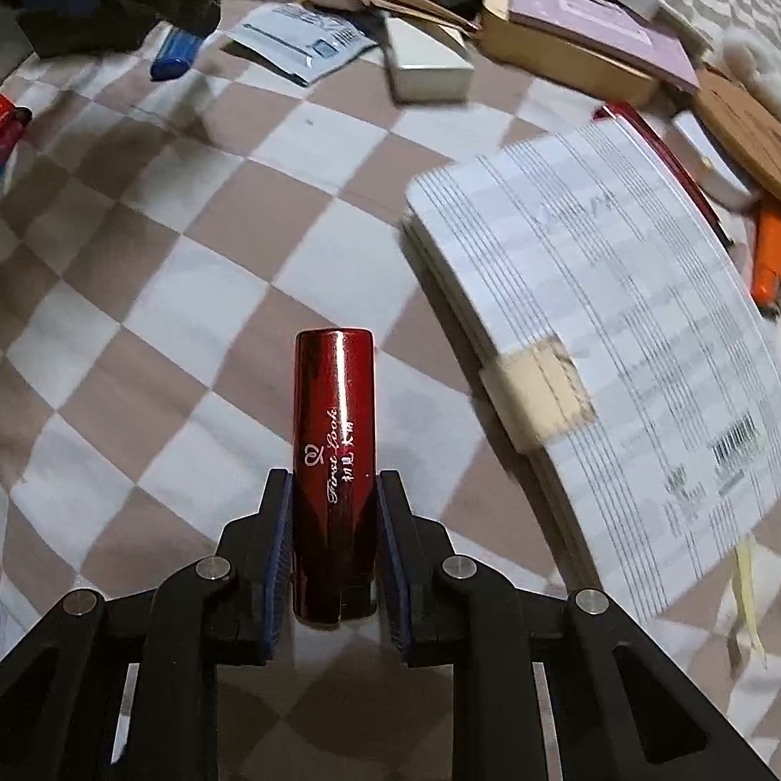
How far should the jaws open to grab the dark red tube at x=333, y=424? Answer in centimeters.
Approximately 2.2 centimeters
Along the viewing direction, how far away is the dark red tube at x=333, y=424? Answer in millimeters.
Approximately 118 millimeters
